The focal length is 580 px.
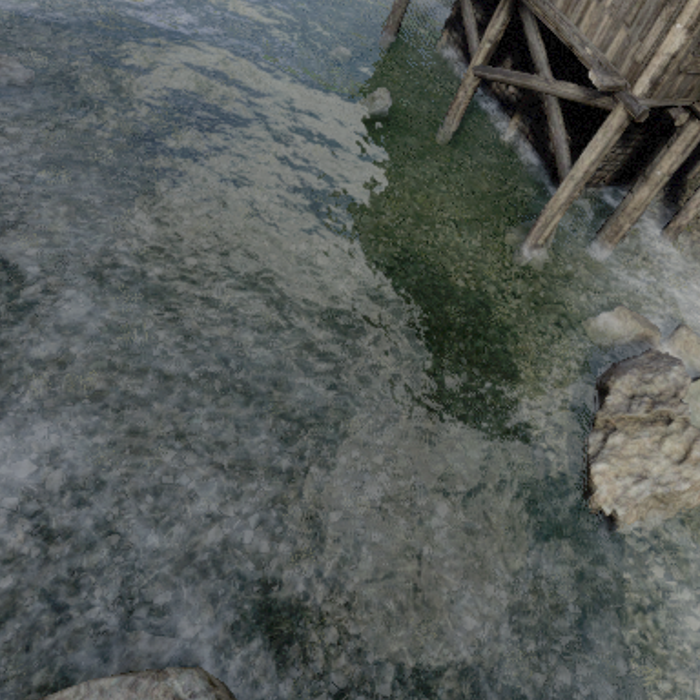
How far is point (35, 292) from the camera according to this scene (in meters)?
10.0

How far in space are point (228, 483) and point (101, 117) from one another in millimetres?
8652

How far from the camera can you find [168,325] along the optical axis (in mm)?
10295

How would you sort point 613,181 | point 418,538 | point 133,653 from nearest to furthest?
point 133,653 → point 418,538 → point 613,181

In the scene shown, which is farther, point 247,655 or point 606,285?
point 606,285

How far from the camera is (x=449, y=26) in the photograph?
1813 centimetres

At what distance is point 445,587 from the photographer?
8.78 meters

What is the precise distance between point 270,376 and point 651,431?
20.9ft

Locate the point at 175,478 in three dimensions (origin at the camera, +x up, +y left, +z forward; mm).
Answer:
(-1703, 2326, 8867)

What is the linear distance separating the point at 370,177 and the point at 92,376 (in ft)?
25.6

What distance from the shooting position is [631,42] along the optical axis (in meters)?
9.74

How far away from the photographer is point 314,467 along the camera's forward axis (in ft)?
30.9

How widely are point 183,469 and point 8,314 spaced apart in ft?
11.9

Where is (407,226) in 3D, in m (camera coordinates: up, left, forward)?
(2.89, -1.37, 13.24)

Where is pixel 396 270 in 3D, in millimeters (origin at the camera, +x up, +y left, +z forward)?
(1738, -1041, 12348)

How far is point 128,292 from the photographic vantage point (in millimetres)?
10479

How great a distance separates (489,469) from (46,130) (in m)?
10.8

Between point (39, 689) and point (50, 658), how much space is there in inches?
11.1

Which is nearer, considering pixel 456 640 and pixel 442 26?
pixel 456 640

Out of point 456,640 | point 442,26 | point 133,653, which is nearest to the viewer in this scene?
point 133,653

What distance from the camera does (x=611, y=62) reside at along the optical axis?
10.2 meters

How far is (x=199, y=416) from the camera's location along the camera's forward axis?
950cm

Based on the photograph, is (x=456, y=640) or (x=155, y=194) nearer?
(x=456, y=640)
